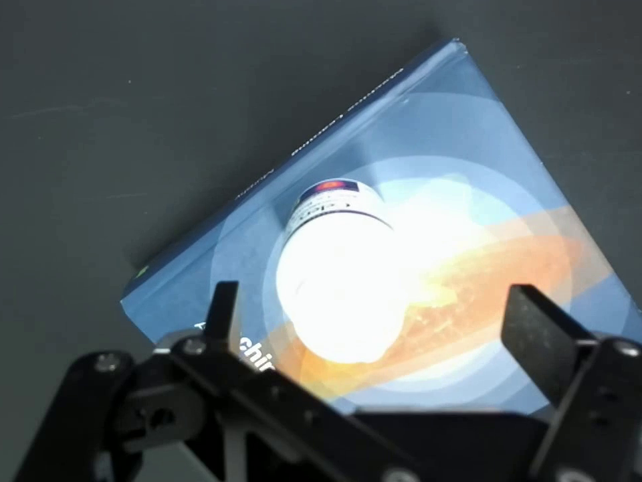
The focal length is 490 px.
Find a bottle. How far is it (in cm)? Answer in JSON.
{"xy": [340, 281], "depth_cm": 18.5}
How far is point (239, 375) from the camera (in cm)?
10.1
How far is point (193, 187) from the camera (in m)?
0.312
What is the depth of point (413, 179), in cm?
25.6
